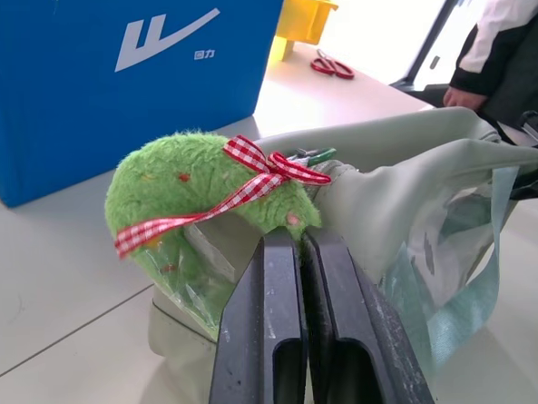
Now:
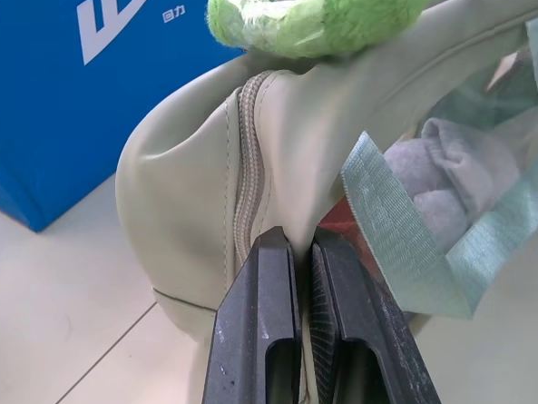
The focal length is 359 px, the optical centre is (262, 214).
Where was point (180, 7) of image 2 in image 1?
[211, 51]
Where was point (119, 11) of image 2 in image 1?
[161, 38]
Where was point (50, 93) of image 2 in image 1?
[76, 86]
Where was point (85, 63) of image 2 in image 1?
[114, 71]
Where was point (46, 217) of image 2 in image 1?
[25, 195]
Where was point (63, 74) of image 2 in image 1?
[94, 74]
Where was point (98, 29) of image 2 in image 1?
[137, 46]
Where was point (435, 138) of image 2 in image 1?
hidden
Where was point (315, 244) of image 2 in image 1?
on the gripper
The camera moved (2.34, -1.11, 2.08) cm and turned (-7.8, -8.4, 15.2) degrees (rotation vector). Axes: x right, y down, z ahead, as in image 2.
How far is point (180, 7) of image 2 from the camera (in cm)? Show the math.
Match in image 1: (211, 51)
Lens distortion: small
Without the rotation = (211, 51) rotated by (7.8, 8.4, -15.2) degrees = (212, 6)
Shift in x = 212 - 180 = 32 px
Pixels from centre = 212 - 262 = -50 px
Depth = (focal length * move right - pixels from centre * move ahead) / shift = (359 * 2.34 - (-50) * 2.08) / 32 = (840.06 - (-104)) / 32 = 944.06 / 32 = 29.5 cm
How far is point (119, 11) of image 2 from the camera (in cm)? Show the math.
Match in image 1: (161, 38)
Lens distortion: small
Without the rotation = (161, 38) rotated by (7.8, 8.4, -15.2) degrees = (160, 10)
Shift in x = 160 - 119 = 41 px
Pixels from centre = 160 - 262 = -102 px
Depth = (focal length * move right - pixels from centre * move ahead) / shift = (359 * 2.34 - (-102) * 2.08) / 41 = (840.06 - (-212.16)) / 41 = 1052.22 / 41 = 25.7 cm
